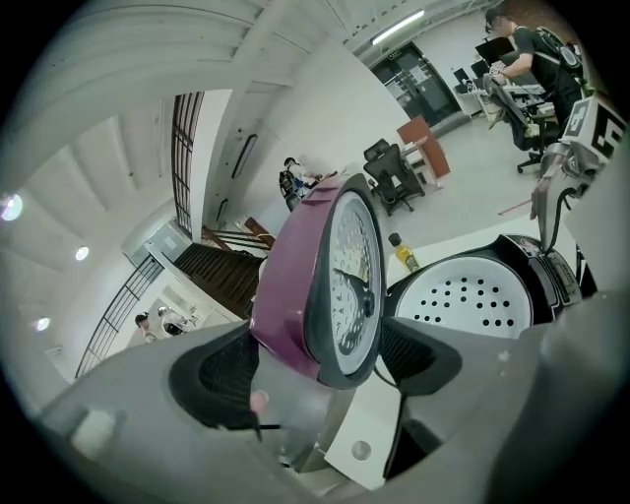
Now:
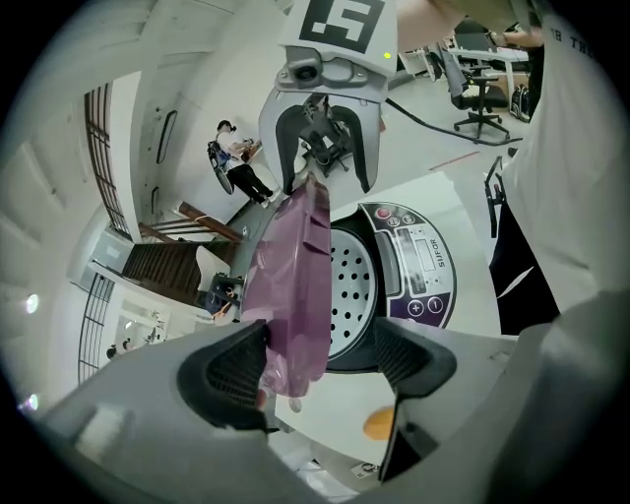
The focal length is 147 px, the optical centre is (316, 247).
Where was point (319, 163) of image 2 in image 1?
[384, 201]
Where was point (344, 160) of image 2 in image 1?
[409, 201]
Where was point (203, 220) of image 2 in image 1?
[265, 237]
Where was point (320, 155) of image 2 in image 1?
[386, 193]
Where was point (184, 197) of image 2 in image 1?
[250, 214]
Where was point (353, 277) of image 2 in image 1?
[493, 305]
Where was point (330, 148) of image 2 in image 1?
[397, 187]
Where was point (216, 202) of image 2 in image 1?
[277, 224]
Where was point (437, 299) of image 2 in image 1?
out of view
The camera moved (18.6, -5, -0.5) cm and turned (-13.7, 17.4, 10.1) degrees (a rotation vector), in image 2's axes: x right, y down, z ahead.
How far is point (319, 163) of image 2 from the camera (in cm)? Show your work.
Match in image 1: (384, 201)
Lens distortion: too large to triangulate
Depth by eye ≈ 214.5 cm
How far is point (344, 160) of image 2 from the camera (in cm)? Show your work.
Match in image 1: (409, 201)
Lens distortion: too large to triangulate
Depth by eye ≈ 218.6 cm
